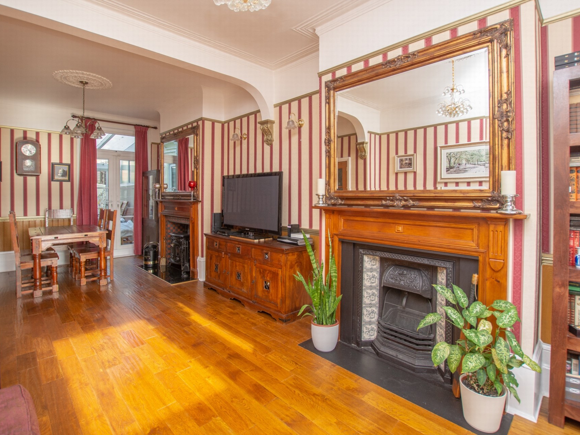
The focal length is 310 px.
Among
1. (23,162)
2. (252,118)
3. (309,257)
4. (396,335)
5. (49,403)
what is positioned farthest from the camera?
(23,162)

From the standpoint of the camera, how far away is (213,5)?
8.65ft

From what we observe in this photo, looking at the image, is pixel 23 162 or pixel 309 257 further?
pixel 23 162

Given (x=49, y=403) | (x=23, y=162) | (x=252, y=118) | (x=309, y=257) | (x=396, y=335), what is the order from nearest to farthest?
1. (x=49, y=403)
2. (x=396, y=335)
3. (x=309, y=257)
4. (x=252, y=118)
5. (x=23, y=162)

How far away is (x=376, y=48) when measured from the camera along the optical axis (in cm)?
243

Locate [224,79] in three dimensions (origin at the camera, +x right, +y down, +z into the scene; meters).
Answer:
(-0.77, -1.61, 3.65)

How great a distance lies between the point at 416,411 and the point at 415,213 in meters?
1.21

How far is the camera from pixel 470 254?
195 centimetres

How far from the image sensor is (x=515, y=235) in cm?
181

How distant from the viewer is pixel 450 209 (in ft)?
6.64

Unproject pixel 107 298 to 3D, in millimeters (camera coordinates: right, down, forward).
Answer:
(-2248, 998, 3875)

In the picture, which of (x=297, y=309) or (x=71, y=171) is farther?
(x=71, y=171)

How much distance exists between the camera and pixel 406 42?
2.24 meters

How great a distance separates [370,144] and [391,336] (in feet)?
5.02

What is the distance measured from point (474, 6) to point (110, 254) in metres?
5.10

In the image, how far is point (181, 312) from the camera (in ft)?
11.2

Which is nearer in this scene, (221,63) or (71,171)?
(221,63)

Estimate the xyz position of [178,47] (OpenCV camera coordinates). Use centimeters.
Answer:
(-111, -169, 312)

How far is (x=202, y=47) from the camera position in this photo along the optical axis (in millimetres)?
3293

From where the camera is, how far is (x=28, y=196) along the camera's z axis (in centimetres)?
548

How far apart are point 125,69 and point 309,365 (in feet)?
13.4

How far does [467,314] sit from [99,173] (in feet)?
22.7

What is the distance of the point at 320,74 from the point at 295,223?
159cm
